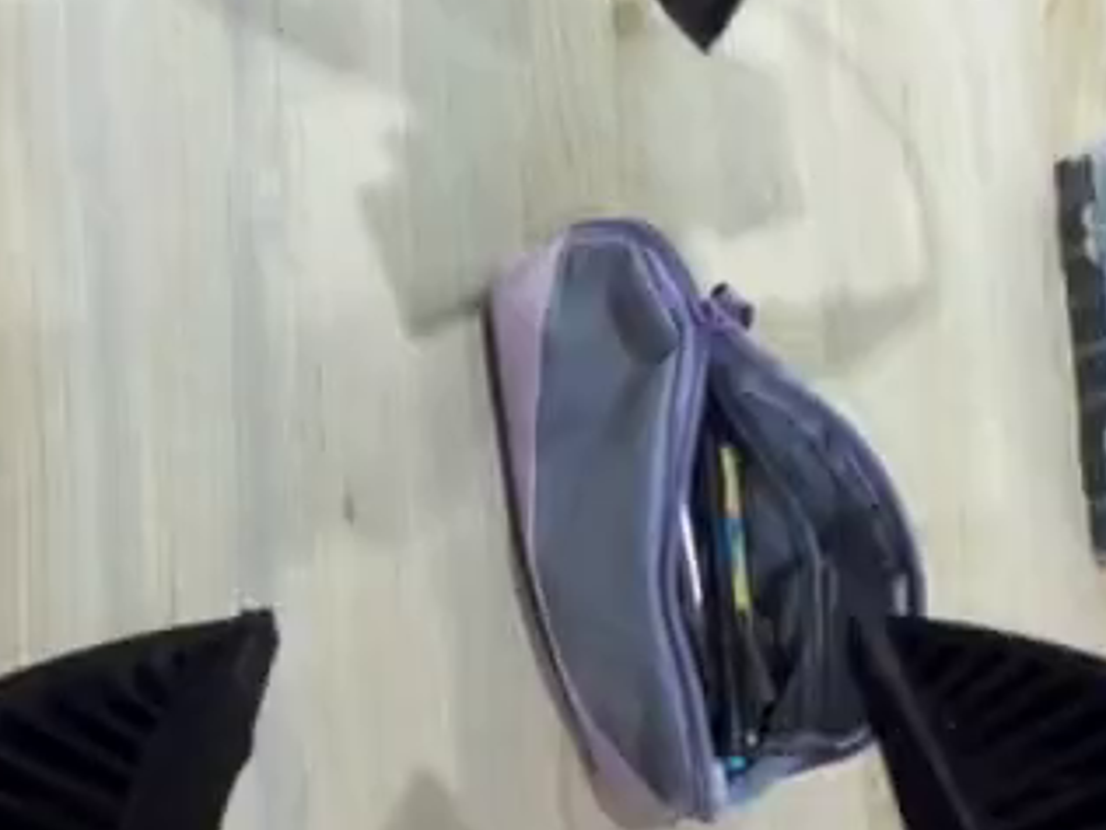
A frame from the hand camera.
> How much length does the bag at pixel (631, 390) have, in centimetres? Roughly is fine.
21
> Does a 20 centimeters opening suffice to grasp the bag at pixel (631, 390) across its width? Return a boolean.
True
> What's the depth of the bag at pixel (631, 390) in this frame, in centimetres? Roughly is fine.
43
